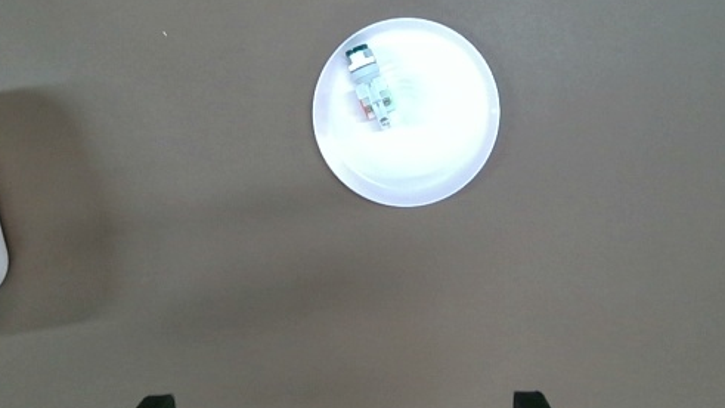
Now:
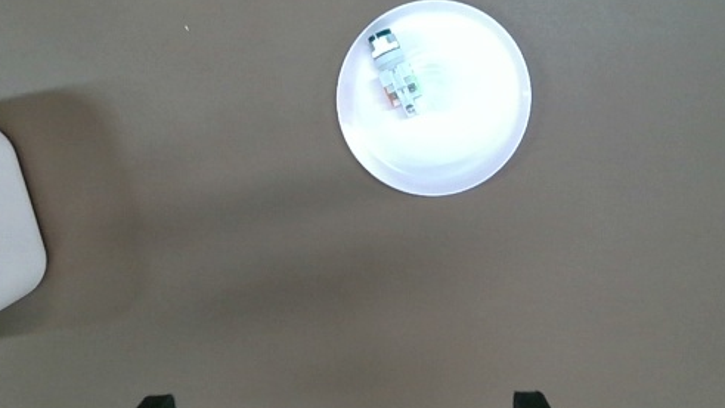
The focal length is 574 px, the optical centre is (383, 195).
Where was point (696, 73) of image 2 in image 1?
[652, 98]
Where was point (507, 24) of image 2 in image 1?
[478, 44]
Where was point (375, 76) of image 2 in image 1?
[351, 88]
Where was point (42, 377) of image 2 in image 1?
out of view
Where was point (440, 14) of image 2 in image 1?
[415, 31]
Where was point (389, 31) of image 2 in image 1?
[365, 46]
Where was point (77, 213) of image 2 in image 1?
[43, 215]
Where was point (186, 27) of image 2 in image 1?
[165, 33]
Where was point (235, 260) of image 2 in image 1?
[205, 266]
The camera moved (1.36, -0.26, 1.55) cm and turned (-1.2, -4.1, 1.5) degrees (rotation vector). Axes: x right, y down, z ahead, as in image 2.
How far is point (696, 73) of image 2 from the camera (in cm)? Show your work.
In image 1: (652, 98)
Lens distortion: small
Corrected for the turn = (652, 98) rotated by (1.2, 4.1, -1.5) degrees = (702, 74)
Parallax in x = 702 - 696 = 6 px, too small to triangulate
Estimated depth ≈ 52.9 cm
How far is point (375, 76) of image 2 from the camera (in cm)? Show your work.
In image 1: (351, 88)
Lens distortion: small
Corrected for the turn = (351, 88) rotated by (1.2, 4.1, -1.5) degrees = (389, 76)
Parallax in x = 389 - 375 = 14 px
Pixels from centre = 389 - 383 = 6 px
Depth = (focal length · move right - pixels from centre · move ahead) / parallax = (574 · 1.36 - 6 · 1.55) / 14 = (780.64 - 9.3) / 14 = 771.34 / 14 = 55.1 cm
